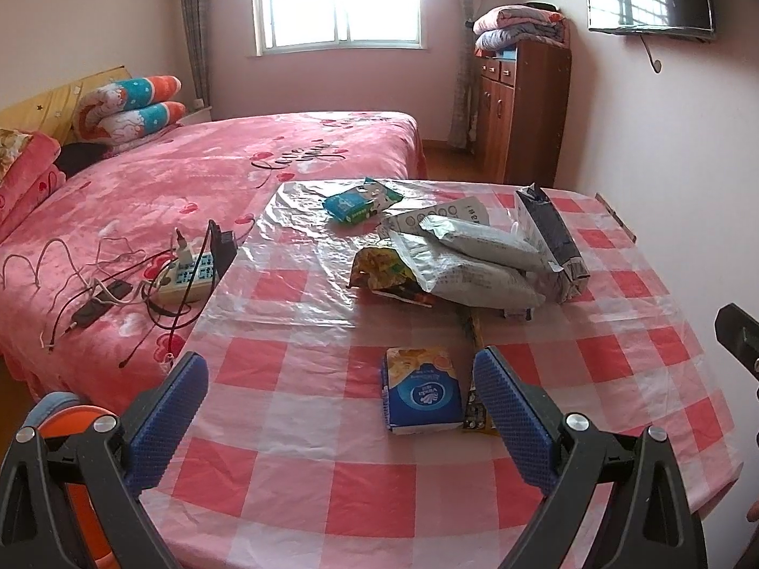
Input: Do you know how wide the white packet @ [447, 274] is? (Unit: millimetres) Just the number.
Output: 38
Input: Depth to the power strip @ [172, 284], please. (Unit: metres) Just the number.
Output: 0.494
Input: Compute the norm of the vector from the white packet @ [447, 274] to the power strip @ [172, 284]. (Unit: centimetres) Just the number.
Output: 43.7
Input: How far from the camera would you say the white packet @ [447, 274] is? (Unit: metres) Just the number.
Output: 0.243
